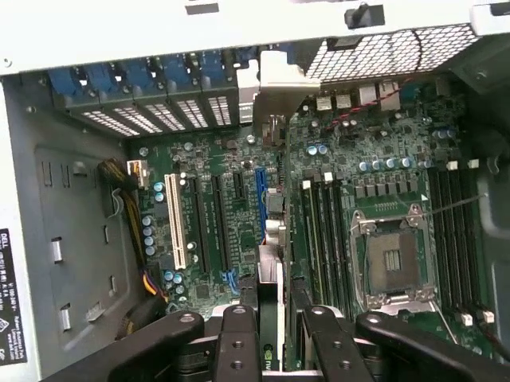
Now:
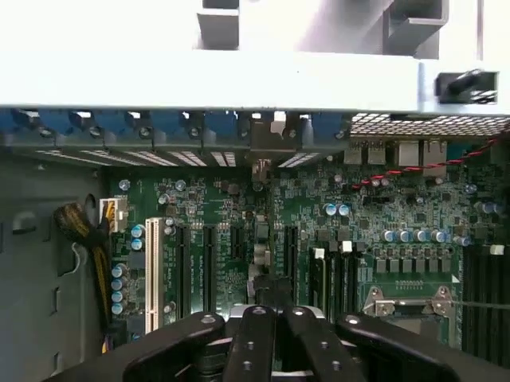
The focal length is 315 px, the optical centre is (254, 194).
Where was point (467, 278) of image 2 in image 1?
[433, 194]
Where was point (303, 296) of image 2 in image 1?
[299, 225]
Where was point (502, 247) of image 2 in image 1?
[456, 162]
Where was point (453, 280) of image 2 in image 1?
[423, 198]
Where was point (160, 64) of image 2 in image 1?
[169, 26]
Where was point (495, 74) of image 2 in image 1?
[380, 6]
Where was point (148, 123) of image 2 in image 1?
[162, 78]
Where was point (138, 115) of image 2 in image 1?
[154, 75]
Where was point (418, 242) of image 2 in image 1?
[389, 169]
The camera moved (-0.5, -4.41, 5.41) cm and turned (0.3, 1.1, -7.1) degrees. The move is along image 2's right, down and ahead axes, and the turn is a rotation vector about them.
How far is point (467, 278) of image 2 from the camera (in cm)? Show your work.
Match in image 1: (433, 194)
Lens distortion: small
Corrected for the turn = (433, 194) rotated by (-0.3, -1.1, 7.1) degrees = (424, 217)
Disparity in y = 217 - 278 = -61 px
Pixels from centre = 217 - 194 = 23 px
Depth = (focal length * move down - pixels from centre * move ahead) / disparity = (315 * (-4.41) - 23 * 5.41) / (-61) = (-1389.15 - 124.43) / (-61) = -1513.58 / (-61) = 24.8 cm
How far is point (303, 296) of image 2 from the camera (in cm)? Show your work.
Match in image 1: (299, 225)
Lens distortion: small
Corrected for the turn = (299, 225) rotated by (-0.3, -1.1, 7.1) degrees = (289, 232)
Disparity in y = 232 - 296 = -64 px
Pixels from centre = 232 - 194 = 38 px
Depth = (focal length * move down - pixels from centre * move ahead) / disparity = (315 * (-4.41) - 38 * 5.41) / (-64) = (-1389.15 - 205.58) / (-64) = -1594.73 / (-64) = 24.9 cm
